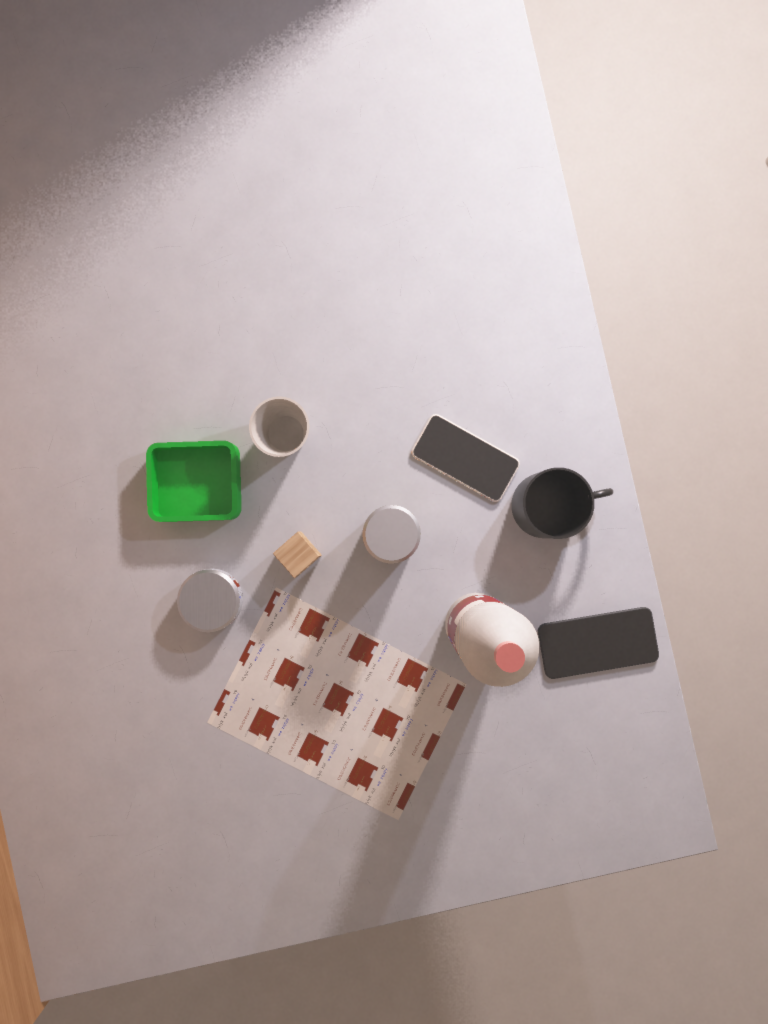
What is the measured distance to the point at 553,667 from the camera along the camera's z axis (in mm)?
1165

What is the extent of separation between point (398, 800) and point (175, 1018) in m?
1.027

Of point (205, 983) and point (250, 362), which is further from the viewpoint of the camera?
point (205, 983)

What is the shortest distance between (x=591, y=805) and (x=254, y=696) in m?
0.490

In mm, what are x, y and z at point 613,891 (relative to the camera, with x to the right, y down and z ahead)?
(488, 807, 1797)

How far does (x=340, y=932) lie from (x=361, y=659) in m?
0.376

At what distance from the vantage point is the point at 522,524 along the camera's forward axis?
3.730ft

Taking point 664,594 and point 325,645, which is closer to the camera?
point 325,645

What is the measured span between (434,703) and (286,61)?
0.925 metres

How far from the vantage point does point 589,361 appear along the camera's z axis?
3.882 feet

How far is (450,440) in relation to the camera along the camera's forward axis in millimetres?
1172

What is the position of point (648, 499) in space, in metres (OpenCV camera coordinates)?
(0.569, -0.027, 1.817)

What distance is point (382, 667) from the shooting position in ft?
3.848

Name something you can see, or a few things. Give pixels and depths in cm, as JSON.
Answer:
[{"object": "tray", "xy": [193, 481], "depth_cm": 117.6}, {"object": "can", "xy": [209, 600], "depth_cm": 114.0}]

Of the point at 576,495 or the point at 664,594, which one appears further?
the point at 664,594

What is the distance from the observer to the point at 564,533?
3.705 feet

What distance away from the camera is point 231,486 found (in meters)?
1.176

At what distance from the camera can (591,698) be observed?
1.172 metres
